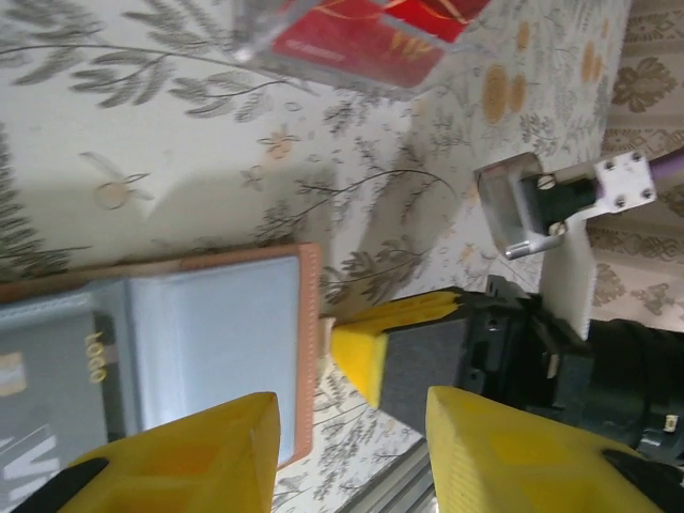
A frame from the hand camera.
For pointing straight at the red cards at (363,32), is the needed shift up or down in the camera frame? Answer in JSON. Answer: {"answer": "up"}
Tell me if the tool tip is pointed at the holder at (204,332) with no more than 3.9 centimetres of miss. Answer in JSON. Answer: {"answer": false}
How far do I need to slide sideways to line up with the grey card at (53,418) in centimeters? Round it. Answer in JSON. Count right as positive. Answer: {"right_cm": -8}
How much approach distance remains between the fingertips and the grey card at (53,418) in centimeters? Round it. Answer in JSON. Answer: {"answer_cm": 1}
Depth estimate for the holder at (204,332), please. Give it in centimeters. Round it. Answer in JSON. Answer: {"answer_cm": 14}
